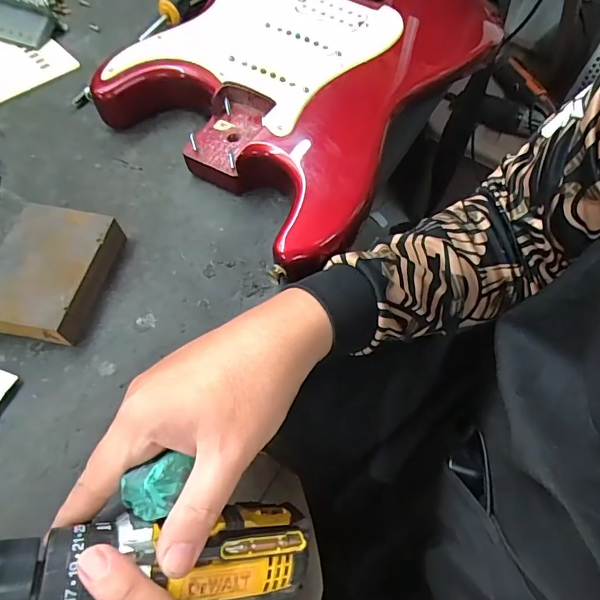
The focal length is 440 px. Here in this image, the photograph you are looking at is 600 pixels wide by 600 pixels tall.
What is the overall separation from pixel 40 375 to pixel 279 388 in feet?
0.612

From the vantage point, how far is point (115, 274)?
36.4 centimetres

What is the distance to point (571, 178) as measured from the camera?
27.9 centimetres

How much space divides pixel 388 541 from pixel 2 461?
366mm

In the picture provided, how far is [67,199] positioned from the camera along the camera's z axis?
0.406 metres

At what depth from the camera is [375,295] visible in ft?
0.952

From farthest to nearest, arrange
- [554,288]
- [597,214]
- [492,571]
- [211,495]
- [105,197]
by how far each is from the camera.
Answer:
[105,197] > [492,571] > [554,288] > [597,214] > [211,495]

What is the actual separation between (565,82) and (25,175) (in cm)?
99.5

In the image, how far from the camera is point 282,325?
0.258 meters

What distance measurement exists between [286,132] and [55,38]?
318 mm

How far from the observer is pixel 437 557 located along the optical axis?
37.4cm

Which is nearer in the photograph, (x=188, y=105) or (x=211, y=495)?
(x=211, y=495)

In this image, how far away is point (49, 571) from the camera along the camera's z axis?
21.6cm

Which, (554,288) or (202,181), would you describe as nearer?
(554,288)

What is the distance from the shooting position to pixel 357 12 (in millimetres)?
444

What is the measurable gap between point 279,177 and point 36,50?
0.322m

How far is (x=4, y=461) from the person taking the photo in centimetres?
29.6

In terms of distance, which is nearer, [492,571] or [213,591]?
[213,591]

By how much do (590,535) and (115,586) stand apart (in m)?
0.261

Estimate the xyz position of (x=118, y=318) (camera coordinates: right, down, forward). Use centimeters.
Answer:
(-13.5, 1.5, 34.4)

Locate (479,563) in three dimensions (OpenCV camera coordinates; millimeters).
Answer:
(146, 213, 339)

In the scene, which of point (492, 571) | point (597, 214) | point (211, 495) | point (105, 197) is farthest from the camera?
point (105, 197)

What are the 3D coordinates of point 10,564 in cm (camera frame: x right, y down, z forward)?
(-14.0, 12.9, 22.2)
